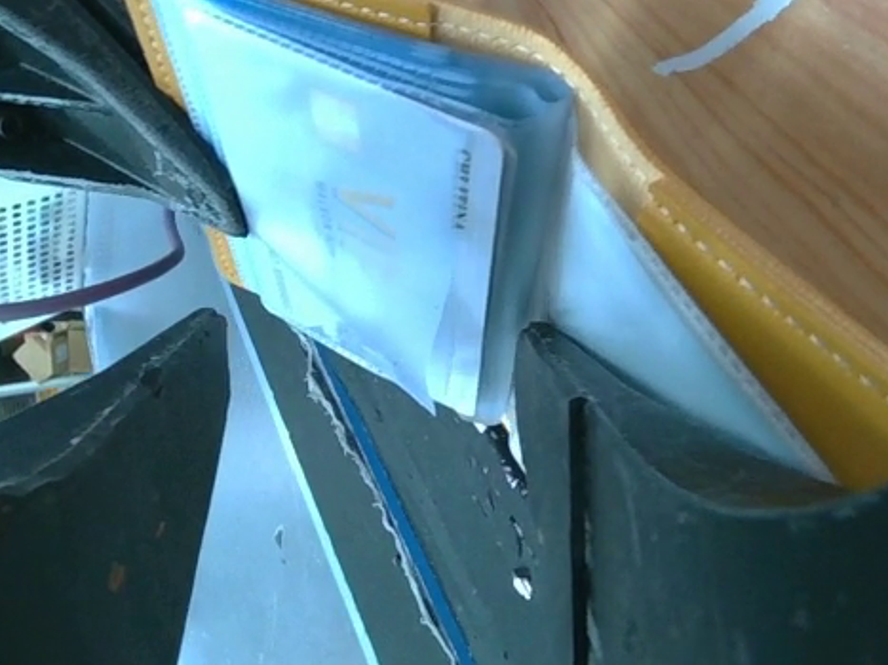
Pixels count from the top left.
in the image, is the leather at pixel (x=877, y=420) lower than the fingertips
yes

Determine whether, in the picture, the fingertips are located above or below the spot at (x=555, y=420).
above

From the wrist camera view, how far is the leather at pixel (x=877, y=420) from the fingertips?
8.5 centimetres

